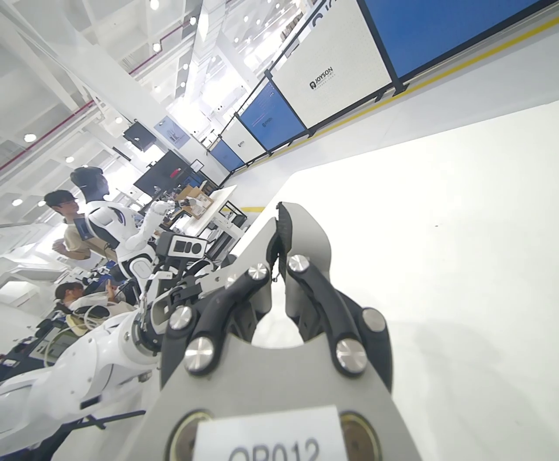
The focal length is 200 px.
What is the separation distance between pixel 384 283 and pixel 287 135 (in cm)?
362.9

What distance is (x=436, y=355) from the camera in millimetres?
190

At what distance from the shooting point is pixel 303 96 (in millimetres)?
2779

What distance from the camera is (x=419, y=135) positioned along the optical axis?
150.8cm

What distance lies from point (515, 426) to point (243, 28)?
6.206 metres

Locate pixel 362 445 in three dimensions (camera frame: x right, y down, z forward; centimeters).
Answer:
(1.5, 5.1, 4.3)

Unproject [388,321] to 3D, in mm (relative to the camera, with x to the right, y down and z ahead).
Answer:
(116, 129, 235)

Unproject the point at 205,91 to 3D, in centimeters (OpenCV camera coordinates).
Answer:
(-220.9, -309.8, 483.7)

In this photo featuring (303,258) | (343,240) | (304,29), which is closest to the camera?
(303,258)

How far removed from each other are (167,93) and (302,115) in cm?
376.2

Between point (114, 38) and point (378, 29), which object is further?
point (114, 38)

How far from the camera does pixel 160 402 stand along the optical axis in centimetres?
4.9

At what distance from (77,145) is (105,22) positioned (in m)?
2.356

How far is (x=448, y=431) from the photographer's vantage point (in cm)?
15.7

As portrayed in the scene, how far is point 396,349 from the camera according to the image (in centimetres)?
21.4

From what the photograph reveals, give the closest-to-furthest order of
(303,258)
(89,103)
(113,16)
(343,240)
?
(303,258) → (343,240) → (113,16) → (89,103)

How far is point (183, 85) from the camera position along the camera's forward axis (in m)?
4.716

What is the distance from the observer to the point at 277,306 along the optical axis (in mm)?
372

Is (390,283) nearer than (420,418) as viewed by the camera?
No

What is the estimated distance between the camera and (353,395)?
0.050 meters

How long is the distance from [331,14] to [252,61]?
3.414m

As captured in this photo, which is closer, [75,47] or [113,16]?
[75,47]

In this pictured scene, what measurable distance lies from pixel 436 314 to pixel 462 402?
71 millimetres
